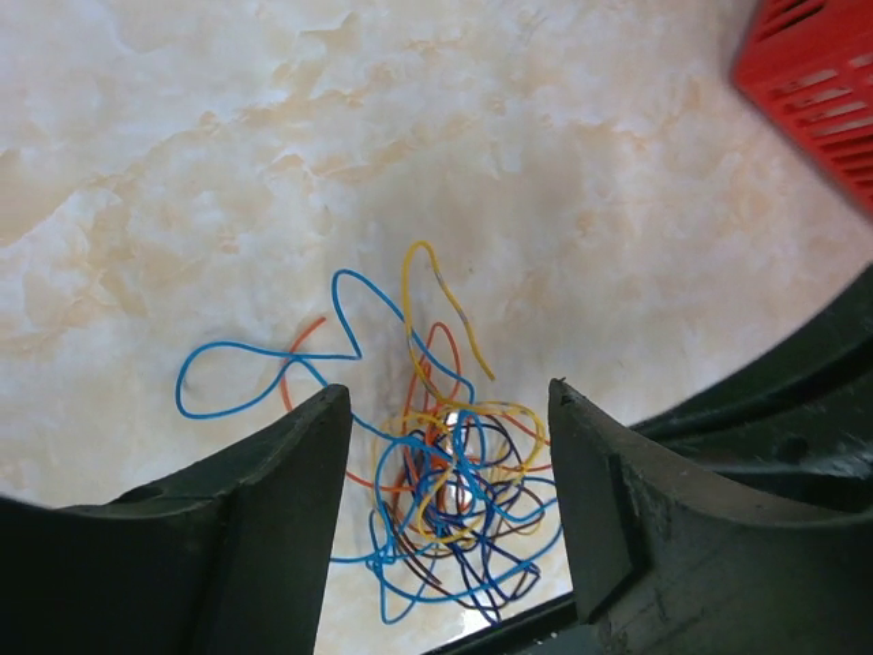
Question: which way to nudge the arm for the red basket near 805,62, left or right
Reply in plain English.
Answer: Right, no doubt.

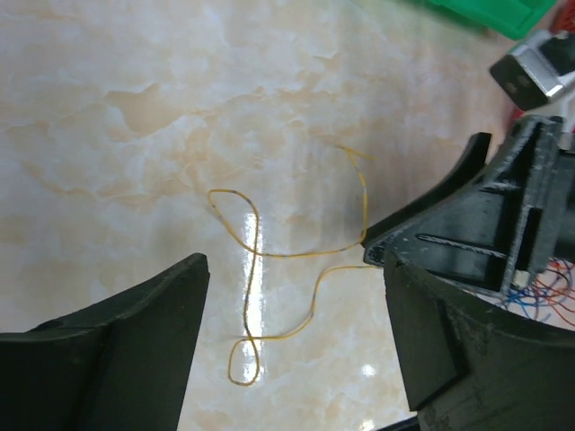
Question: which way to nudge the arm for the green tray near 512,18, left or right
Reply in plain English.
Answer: Right, no doubt.

